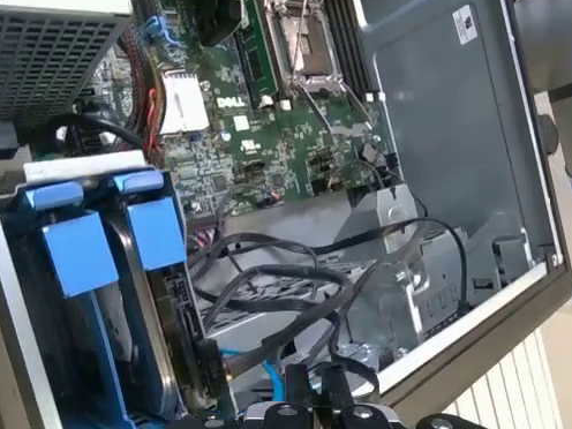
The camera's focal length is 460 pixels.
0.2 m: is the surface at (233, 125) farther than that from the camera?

Yes

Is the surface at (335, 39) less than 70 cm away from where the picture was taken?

Yes

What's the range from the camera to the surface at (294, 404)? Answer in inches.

Around 4.4 in.

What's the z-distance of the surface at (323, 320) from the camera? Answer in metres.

It's 0.302 m away.

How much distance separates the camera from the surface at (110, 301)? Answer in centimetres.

It's roughly 19.8 cm from the lens.

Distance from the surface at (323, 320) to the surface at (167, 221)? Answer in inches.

Straight line: 6.0 in.

